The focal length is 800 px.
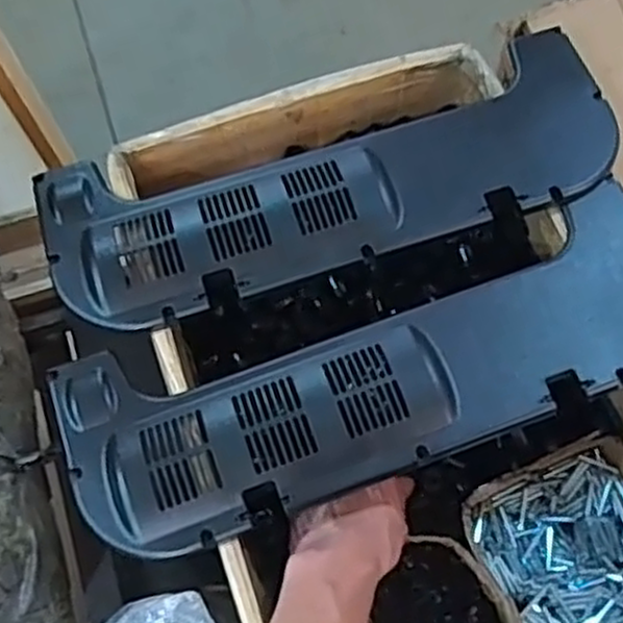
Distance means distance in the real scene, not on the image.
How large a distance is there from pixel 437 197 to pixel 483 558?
0.304m

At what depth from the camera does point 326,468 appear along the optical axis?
57.1 cm

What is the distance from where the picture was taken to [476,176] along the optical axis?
2.150 ft

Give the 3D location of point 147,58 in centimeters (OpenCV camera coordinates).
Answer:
(-34.0, -52.6, 168.9)

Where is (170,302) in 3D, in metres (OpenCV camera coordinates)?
(-0.108, -0.007, 0.625)

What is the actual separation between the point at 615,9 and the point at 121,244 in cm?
52.0

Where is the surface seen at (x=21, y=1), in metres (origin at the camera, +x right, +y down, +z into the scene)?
(-0.694, -0.744, 1.959)

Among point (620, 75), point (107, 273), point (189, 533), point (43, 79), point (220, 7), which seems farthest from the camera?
point (43, 79)

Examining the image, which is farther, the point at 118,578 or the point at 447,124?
the point at 118,578

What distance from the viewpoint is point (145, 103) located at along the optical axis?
5.600 ft

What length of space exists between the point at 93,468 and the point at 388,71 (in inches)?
16.39

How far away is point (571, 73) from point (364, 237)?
24.7cm

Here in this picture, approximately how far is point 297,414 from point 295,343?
183 mm

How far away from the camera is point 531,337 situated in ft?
1.994

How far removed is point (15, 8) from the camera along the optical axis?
196.4 centimetres

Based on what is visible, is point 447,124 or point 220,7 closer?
point 447,124

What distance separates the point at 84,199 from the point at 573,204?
40.2 cm

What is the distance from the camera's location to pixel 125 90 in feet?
5.567

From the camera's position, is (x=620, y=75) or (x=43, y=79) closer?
(x=620, y=75)

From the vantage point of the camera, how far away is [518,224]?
28.71 inches

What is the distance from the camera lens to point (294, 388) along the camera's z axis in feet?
1.930

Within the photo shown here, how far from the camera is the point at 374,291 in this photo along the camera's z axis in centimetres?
74.0

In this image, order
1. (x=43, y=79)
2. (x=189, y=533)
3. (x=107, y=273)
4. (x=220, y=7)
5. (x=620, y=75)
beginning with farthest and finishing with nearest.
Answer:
(x=43, y=79) > (x=220, y=7) > (x=620, y=75) > (x=107, y=273) > (x=189, y=533)
